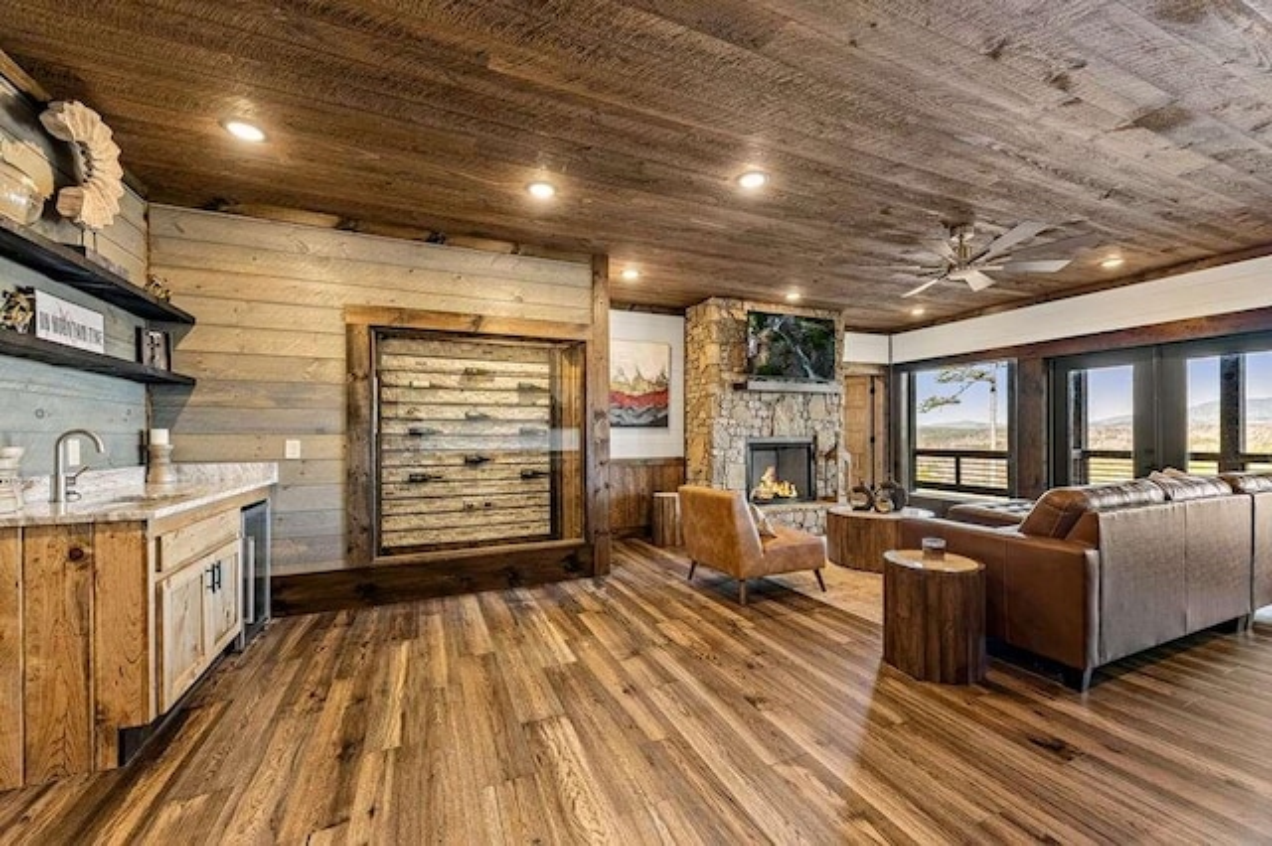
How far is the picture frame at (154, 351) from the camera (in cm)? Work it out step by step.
Opposite edges: (154, 329), (155, 369)
True size ≈ 24.4 cm
Size in pixels = √((155 - 154)² + (369 - 329)²) = 40 px
Focal length ≈ 540 px
Distance from the camera = focal length × true size / size in pixels = 540 × 24.4 / 40 = 329.4 cm
